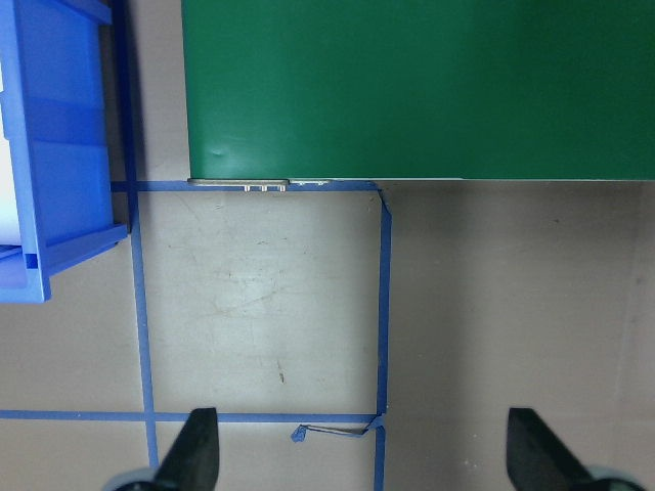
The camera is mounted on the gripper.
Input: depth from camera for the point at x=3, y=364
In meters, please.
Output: 0.484 meters
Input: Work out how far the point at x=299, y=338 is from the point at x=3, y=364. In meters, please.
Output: 0.305 meters
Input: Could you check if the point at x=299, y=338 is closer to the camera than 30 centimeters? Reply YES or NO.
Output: NO
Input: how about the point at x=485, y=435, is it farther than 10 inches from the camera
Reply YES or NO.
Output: YES
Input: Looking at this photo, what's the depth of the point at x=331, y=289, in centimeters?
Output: 46.4 centimeters
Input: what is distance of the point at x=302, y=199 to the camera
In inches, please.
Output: 17.6 inches
